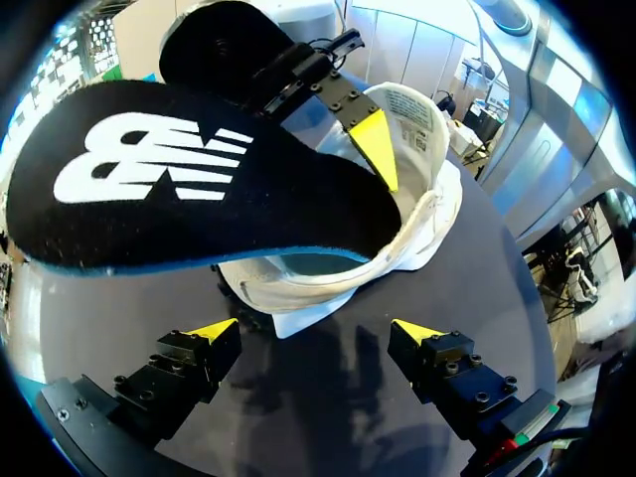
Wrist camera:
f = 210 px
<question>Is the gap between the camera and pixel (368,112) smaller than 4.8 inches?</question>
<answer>Yes.</answer>
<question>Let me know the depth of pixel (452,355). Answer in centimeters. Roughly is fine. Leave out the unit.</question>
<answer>6</answer>
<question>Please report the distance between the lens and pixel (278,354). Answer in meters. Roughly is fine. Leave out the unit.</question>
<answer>0.16</answer>
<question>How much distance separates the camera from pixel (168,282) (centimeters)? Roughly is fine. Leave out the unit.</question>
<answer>18</answer>
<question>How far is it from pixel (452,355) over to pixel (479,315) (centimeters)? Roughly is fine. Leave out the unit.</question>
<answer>19</answer>
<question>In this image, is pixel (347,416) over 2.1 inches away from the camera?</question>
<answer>Yes.</answer>
